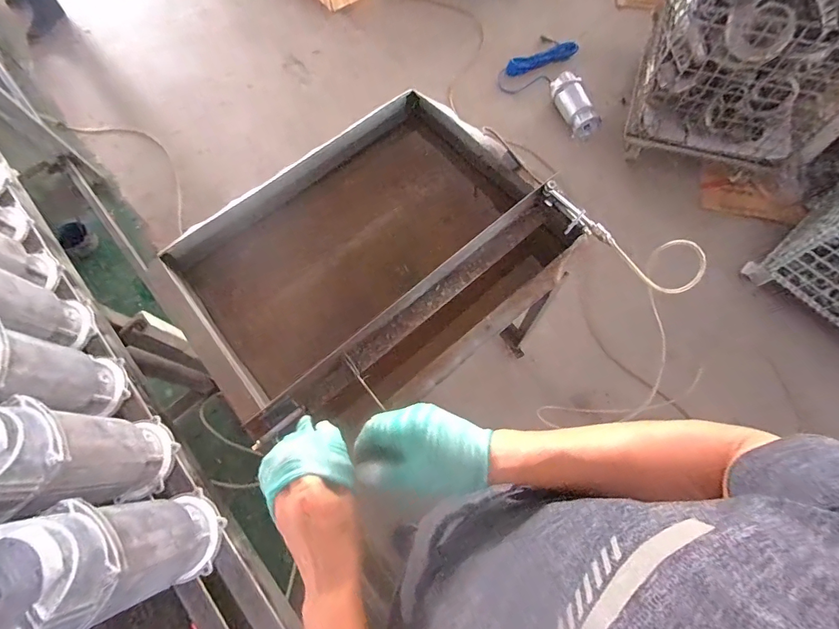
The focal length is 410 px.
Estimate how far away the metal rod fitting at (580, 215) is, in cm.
80.2
